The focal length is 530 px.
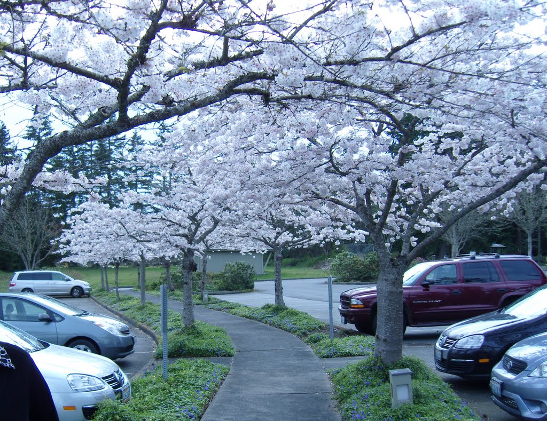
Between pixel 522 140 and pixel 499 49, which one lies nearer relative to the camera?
pixel 499 49

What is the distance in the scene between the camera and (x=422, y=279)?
11945mm

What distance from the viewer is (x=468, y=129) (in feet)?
26.8

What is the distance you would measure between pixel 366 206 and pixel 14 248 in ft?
104

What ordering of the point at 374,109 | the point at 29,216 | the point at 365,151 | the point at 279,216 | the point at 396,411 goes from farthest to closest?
the point at 29,216
the point at 279,216
the point at 365,151
the point at 374,109
the point at 396,411

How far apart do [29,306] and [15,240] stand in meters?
20.7

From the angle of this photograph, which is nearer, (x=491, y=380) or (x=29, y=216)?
(x=491, y=380)

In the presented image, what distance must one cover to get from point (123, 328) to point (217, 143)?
4.24 meters

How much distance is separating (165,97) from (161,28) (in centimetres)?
66

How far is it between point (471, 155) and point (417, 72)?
137 inches

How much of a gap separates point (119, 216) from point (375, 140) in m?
7.03

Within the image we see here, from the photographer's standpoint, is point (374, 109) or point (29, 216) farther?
point (29, 216)

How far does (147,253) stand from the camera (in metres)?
16.8

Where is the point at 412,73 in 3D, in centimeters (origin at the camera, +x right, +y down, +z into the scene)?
(155, -153, 588)

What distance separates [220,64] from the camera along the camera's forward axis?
5594 mm

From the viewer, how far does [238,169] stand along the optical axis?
29.8ft

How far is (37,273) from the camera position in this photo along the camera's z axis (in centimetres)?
3061

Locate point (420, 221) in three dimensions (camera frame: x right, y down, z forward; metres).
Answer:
(3.25, 0.25, 11.70)

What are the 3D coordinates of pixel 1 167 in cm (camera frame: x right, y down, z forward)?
(-324, -51, 628)

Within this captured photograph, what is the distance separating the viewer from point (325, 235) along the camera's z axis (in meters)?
14.9

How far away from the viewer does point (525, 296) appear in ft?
26.9

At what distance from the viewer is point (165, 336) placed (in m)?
6.99

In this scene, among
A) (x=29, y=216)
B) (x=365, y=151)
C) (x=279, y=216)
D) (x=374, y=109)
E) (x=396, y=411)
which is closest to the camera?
(x=396, y=411)
